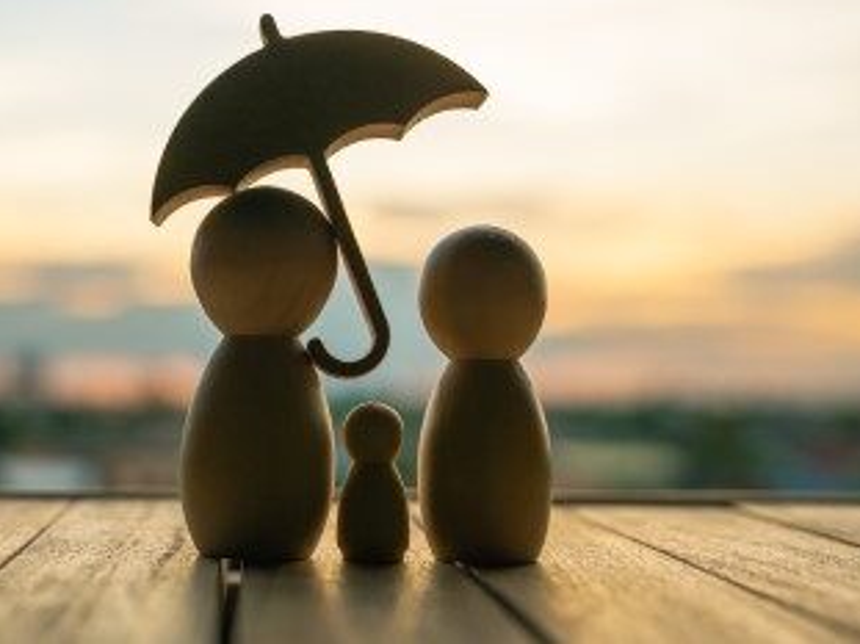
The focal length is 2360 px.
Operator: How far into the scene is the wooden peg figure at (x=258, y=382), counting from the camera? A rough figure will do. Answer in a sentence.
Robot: Measured from the camera, the wooden peg figure at (x=258, y=382) is 41 cm away.
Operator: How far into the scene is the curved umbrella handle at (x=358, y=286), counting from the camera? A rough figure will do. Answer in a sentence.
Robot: Measured from the camera, the curved umbrella handle at (x=358, y=286) is 42 cm away.
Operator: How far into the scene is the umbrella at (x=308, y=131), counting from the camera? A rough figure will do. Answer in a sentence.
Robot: Measured from the camera, the umbrella at (x=308, y=131) is 41 cm away.
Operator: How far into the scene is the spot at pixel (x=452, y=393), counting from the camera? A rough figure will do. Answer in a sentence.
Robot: Measured from the camera, the spot at pixel (x=452, y=393) is 42 cm away.
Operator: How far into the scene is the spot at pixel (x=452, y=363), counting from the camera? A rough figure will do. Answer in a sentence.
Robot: Measured from the camera, the spot at pixel (x=452, y=363) is 42 cm away.
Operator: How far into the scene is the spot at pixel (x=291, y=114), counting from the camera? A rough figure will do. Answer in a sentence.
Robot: Measured from the camera, the spot at pixel (x=291, y=114) is 41 cm away.
